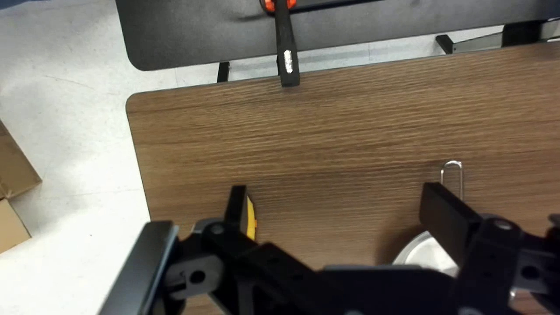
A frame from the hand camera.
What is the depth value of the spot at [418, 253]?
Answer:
35.5 cm
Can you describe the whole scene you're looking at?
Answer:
I'm looking down at a brown wood-grain tabletop, with my black gripper across the bottom of the view hiding parts of a white object and a yellow one. Beyond the tabletop is a dark grey surface with a black-handled item that has a bit of orange-red on it. The floor is pale, and part of some brown cardboard shows at the left edge.
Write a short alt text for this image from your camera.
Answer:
A robot gripper's view looking down on a wood-grain tabletop, with a dark surface beside it and a pale floor below.
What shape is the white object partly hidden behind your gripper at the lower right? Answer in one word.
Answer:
Round
